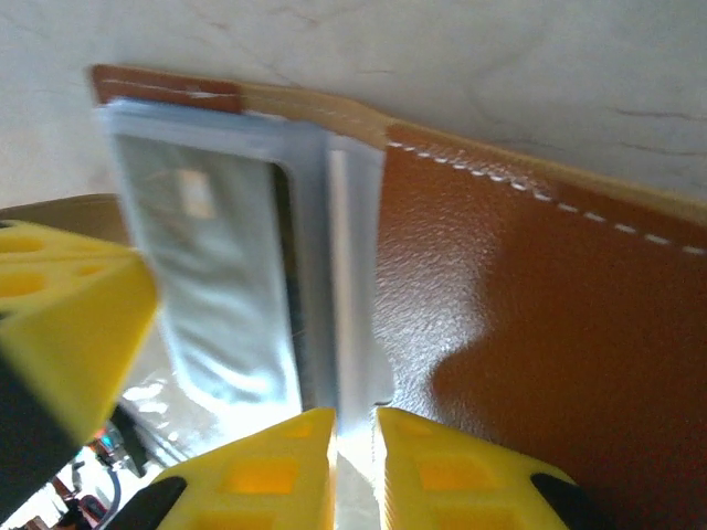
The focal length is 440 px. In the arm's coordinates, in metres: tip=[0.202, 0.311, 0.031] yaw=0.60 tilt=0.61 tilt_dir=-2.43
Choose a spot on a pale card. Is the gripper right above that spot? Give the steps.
Pale card: at (348, 277)
Going straight down, the gripper lands at: (385, 393)
Gap right in the image ≈ -0.012 m
Gap up in the image ≈ 0.027 m
Image right, in the arm's axes = (cos(yaw), sin(yaw)) = (cos(0.60), sin(0.60)) = (0.825, 0.565)
Image up, in the arm's axes = (-sin(yaw), cos(yaw)) = (-0.565, 0.825)
Move = gap right × image right + gap up × image up = -0.012 × (0.825, 0.565) + 0.027 × (-0.565, 0.825) = (-0.025, 0.015) m
Goal = tip + move = (0.202, 0.311) + (-0.025, 0.015) = (0.177, 0.326) m
Length of the move = √((-0.025)² + 0.015²) = 0.029 m
Lined up (within 0.02 m)? 0.029 ≥ 0.02, so no
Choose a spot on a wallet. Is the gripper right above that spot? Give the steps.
Wallet: at (530, 310)
Going straight down, the gripper lands at: (385, 393)
Gap right in the image ≈ 0.027 m
Gap up in the image ≈ 0.036 m
Image right, in the arm's axes = (cos(yaw), sin(yaw)) = (cos(0.60), sin(0.60)) = (0.825, 0.565)
Image up, in the arm's axes = (-sin(yaw), cos(yaw)) = (-0.565, 0.825)
Move = gap right × image right + gap up × image up = 0.027 × (0.825, 0.565) + 0.036 × (-0.565, 0.825) = (0.002, 0.045) m
Goal = tip + move = (0.202, 0.311) + (0.002, 0.045) = (0.204, 0.356) m
Length of the move = √(0.002² + 0.045²) = 0.045 m
Lined up (within 0.02 m)? 0.045 ≥ 0.02, so no
